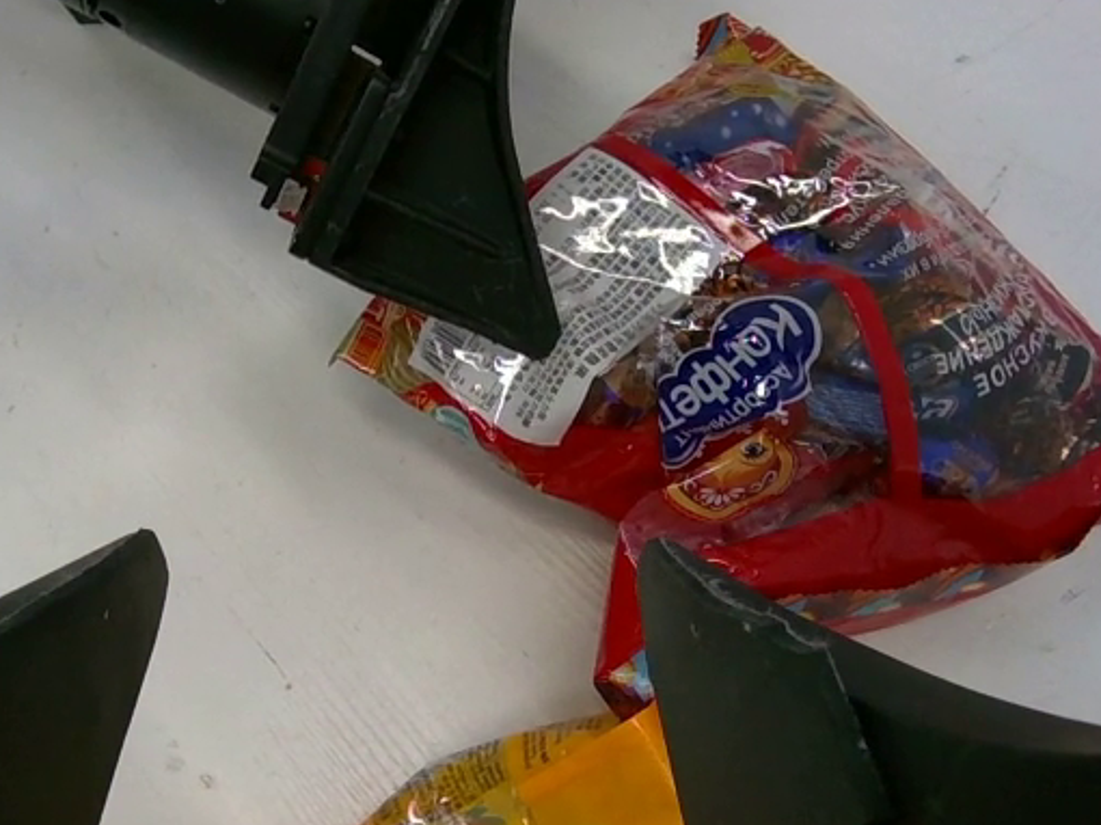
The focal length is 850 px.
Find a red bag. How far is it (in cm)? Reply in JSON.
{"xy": [780, 368], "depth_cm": 23.8}
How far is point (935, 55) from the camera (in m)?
0.335
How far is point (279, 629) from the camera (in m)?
0.334
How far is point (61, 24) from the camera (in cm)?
43.2
